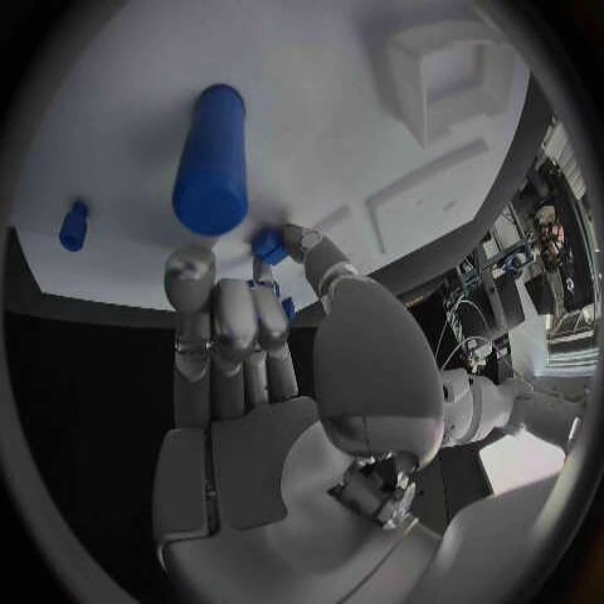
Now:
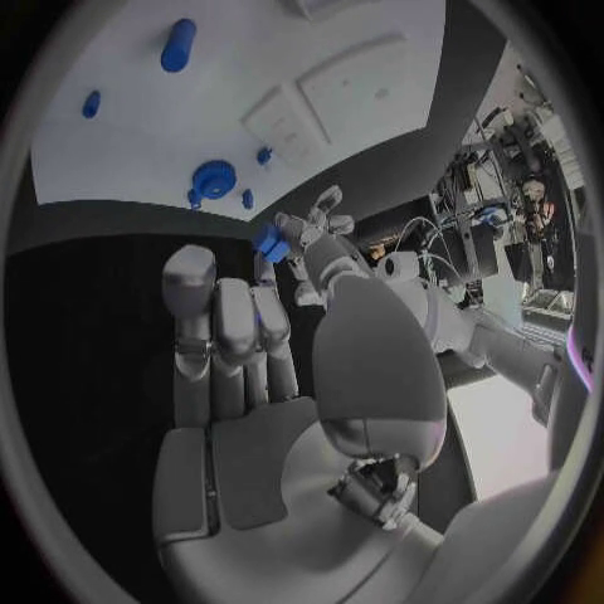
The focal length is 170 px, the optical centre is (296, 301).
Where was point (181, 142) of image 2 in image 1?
[218, 261]
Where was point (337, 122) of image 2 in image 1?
[397, 235]
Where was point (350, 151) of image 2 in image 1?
[399, 255]
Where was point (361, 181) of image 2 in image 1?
[401, 273]
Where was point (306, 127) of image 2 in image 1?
[365, 244]
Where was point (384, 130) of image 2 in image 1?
[437, 232]
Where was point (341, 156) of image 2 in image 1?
[390, 260]
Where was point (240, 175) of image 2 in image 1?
[283, 287]
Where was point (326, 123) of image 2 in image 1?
[386, 238]
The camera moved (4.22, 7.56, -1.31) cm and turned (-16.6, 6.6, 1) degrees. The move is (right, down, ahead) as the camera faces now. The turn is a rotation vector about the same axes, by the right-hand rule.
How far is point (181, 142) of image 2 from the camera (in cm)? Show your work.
Match in image 1: (218, 261)
Lens distortion: too large to triangulate
Depth ~ 12.8 cm
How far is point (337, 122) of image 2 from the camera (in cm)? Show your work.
Match in image 1: (397, 235)
Lens distortion: too large to triangulate
Depth ~ 16.9 cm
